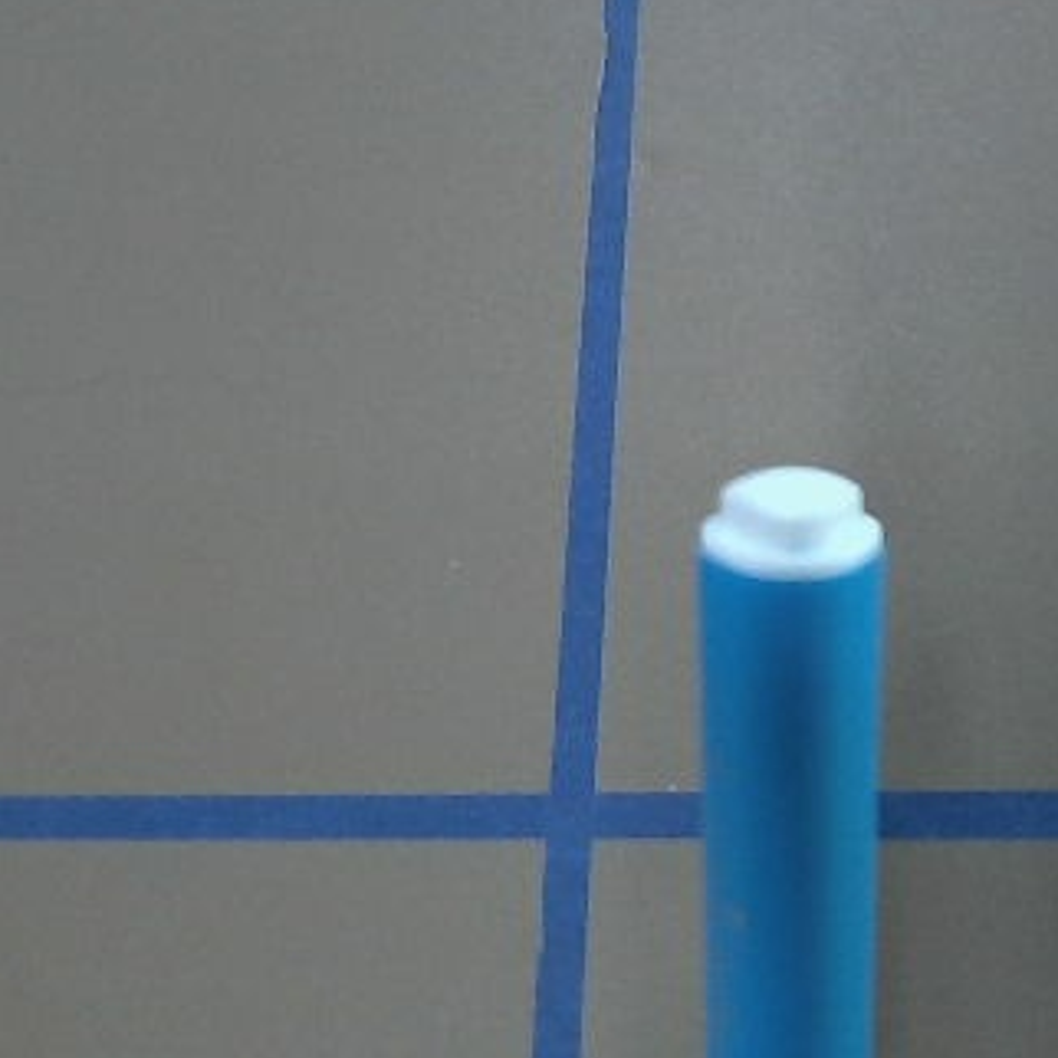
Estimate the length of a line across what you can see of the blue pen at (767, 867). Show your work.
True size ≈ 1.6 cm
Opposite edges: (708, 867), (875, 867)
Apparent size = 875 − 708 = 167 px
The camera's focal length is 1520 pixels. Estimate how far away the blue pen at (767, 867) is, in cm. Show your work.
Depth = focal length × true size / apparent size = 1520 × 1.6 / 167 = 14.6 cm
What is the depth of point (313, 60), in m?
0.433
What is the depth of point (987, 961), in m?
0.296
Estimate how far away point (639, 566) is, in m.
0.347
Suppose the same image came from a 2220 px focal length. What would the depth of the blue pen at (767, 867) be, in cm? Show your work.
Depth = focal length × true size / apparent size = 2220 × 1.6 / 167 = 21.3 cm
